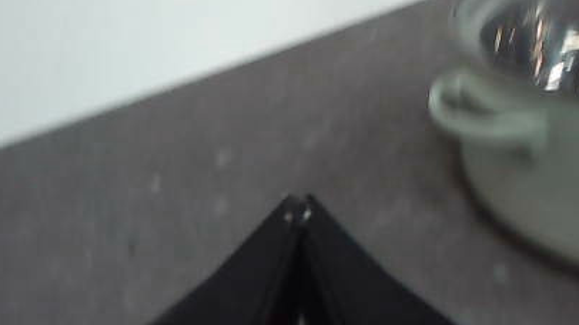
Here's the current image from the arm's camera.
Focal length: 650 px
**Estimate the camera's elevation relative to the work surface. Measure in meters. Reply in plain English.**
It's 0.315 metres up.

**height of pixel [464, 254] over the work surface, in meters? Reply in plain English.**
Its height is 0.000 metres.

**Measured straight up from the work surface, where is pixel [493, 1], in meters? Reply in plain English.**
Its height is 0.128 metres.

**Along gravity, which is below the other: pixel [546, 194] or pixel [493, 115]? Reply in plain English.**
Pixel [546, 194] is lower.

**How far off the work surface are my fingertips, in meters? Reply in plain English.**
The tips are 0.231 metres up.

